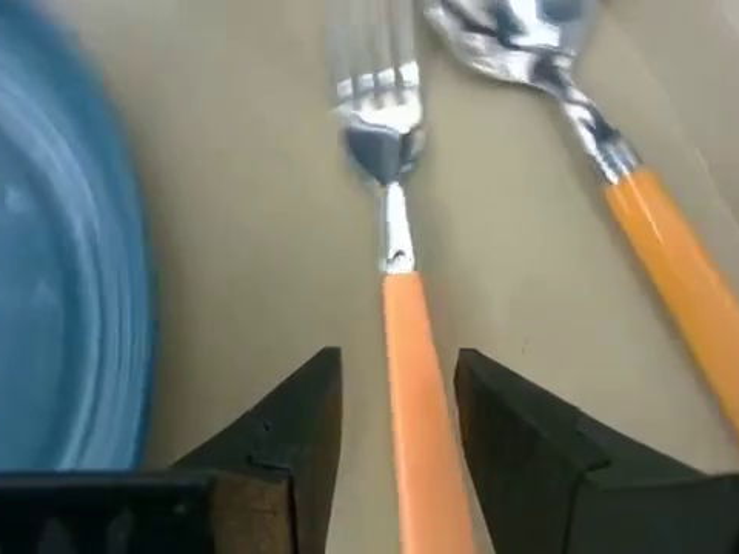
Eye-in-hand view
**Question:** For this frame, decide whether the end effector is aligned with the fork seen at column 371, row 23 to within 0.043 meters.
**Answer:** no

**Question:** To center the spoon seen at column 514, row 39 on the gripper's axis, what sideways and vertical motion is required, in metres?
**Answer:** right by 0.033 / up by 0.071

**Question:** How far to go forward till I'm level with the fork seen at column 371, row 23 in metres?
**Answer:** 0.065

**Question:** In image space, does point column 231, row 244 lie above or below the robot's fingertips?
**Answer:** above

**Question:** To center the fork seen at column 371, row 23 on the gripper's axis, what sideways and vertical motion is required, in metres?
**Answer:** left by 0.005 / up by 0.077

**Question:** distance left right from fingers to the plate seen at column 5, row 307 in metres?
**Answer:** left by 0.111

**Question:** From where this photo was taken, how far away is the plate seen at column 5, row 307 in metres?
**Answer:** 0.142

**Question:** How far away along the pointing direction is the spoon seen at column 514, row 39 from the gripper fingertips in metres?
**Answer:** 0.052

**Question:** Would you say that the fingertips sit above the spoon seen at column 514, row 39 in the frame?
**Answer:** no

